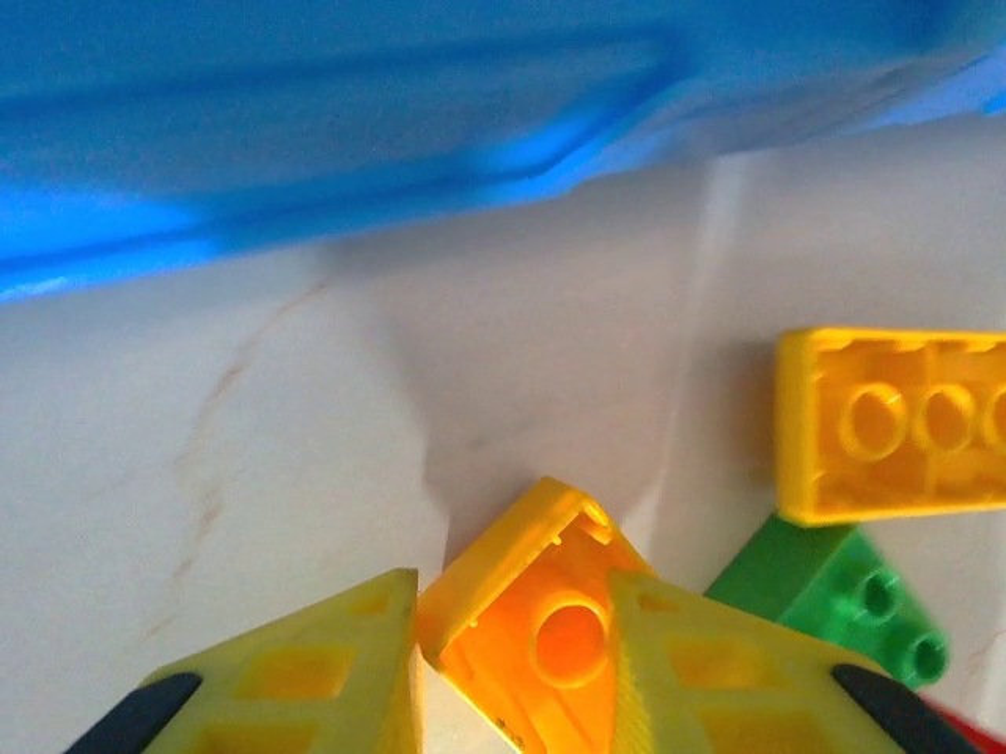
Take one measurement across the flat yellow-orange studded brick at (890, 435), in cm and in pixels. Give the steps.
Real size ≈ 3.2 cm
Edge pixels: (890, 330), (890, 517)
Size in the image = 517 - 330 = 187 px
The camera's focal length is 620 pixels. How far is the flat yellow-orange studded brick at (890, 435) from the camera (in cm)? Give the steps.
Depth = focal length · real size / size in the image = 620 · 3.2 / 187 = 10.6 cm
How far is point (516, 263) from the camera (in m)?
0.11
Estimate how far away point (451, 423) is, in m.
0.11
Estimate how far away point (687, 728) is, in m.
0.06
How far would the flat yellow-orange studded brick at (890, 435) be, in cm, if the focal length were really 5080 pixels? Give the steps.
Depth = focal length · real size / size in the image = 5080 · 3.2 / 187 = 86.9 cm
